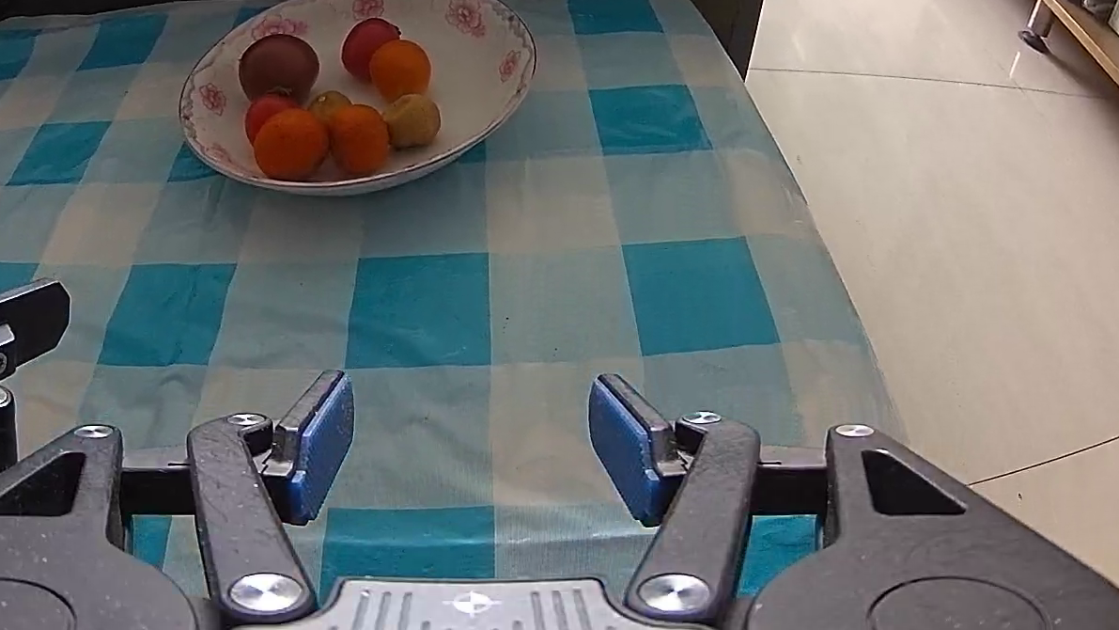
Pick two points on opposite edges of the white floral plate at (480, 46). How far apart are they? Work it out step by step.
Real size ~ 17.8 cm
Opposite edges: (184, 132), (534, 44)
Size in pixels = sqrt((534 - 184)**2 + (132 - 44)**2) = 361 px
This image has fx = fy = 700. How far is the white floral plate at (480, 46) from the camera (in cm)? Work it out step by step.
Distance from the camera = focal length * real size / size in pixels = 700 * 17.8 / 361 = 34.5 cm
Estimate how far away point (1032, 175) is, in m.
0.718
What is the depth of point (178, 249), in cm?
30.5
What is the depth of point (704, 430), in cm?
9.2
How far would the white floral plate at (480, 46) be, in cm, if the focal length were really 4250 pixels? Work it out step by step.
Distance from the camera = focal length * real size / size in pixels = 4250 * 17.8 / 361 = 209.6 cm
